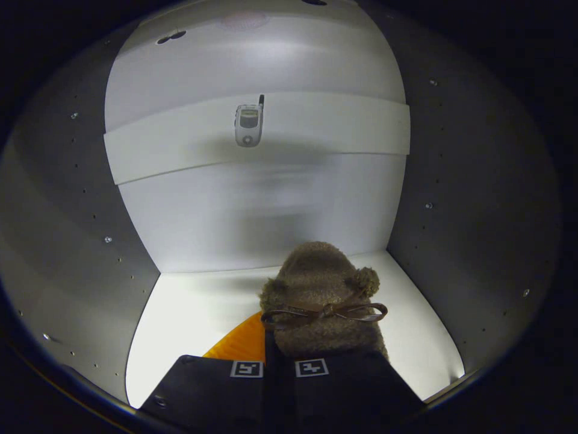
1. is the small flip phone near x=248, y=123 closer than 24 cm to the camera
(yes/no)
yes
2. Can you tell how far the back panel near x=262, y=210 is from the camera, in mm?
199 mm
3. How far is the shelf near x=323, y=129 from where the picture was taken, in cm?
16 cm
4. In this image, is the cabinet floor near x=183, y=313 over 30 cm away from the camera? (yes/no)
no
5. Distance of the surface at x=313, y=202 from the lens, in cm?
20 cm
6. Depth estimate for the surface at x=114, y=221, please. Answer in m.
0.15 m
